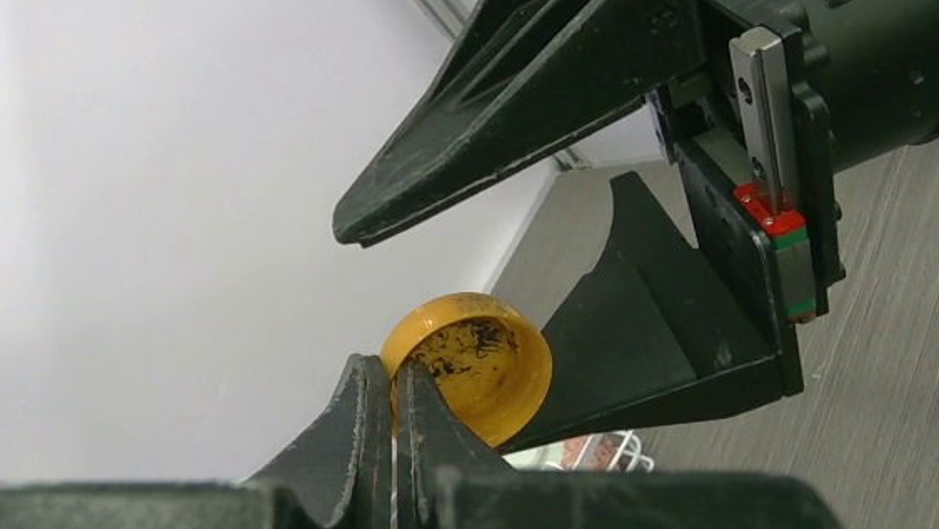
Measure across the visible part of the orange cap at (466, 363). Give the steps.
True size ≈ 4.2 cm
Endpoints: (388, 339), (547, 389)
Size in pixels = sqrt((547 - 388)^2 + (389 - 339)^2) = 167 px
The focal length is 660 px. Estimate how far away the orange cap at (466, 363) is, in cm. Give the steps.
Depth = focal length * true size / size in pixels = 660 * 4.2 / 167 = 16.6 cm
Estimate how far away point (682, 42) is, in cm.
11.5
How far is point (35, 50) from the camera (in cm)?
59.1
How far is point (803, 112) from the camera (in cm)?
12.6
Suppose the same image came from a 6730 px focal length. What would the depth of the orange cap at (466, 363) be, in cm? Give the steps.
Depth = focal length * true size / size in pixels = 6730 * 4.2 / 167 = 169.3 cm
